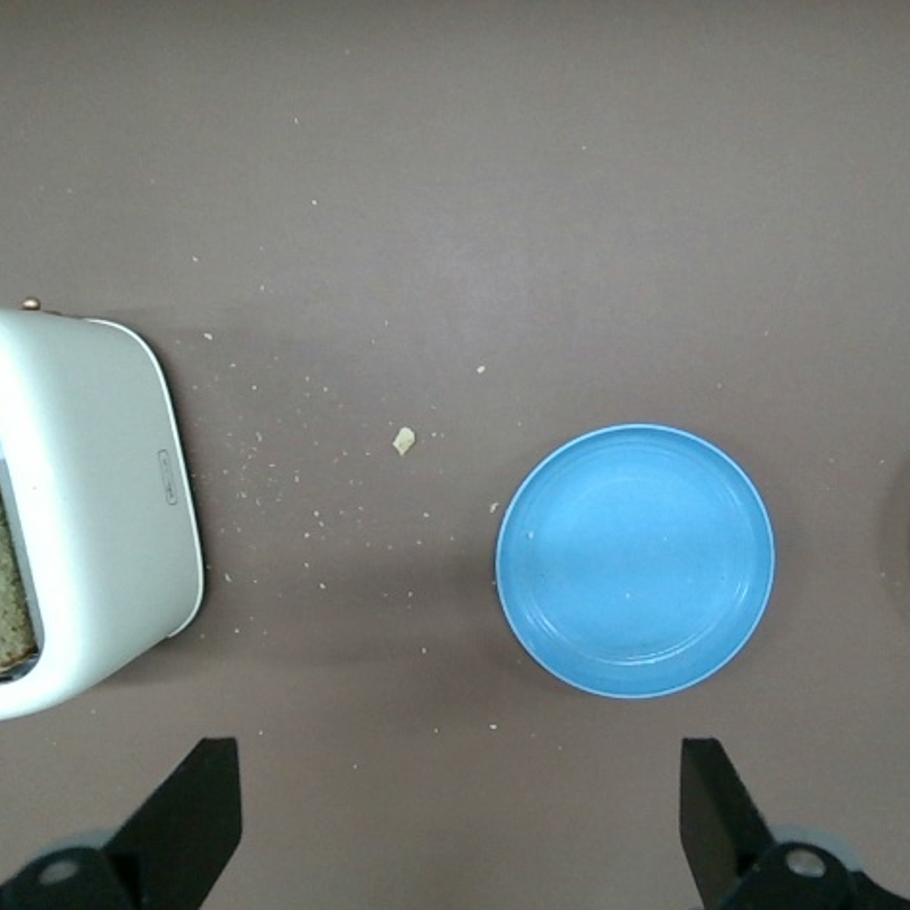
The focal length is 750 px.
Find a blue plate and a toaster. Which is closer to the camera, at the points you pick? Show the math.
Blue plate: at (633, 558), depth ≈ 54.9 cm
Toaster: at (64, 396), depth ≈ 40.0 cm
Comparison: 40.0 < 54.9
Answer: toaster
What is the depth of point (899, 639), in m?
0.563
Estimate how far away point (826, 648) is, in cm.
56.4
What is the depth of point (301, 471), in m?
0.544
